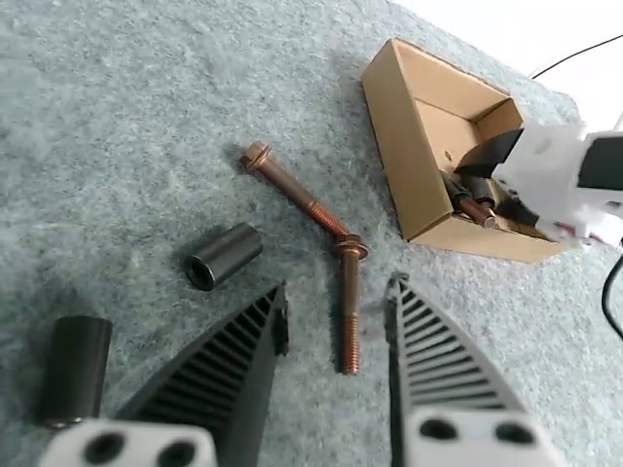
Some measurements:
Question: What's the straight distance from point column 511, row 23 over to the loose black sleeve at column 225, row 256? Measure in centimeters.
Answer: 52.0

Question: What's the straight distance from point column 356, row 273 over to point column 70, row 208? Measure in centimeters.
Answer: 13.5

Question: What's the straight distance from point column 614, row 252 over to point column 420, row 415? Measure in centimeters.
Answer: 48.8

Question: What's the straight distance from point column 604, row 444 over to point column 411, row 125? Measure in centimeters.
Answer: 24.9

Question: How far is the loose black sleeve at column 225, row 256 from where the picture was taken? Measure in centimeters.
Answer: 18.6

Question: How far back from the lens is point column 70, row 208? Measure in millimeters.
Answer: 174

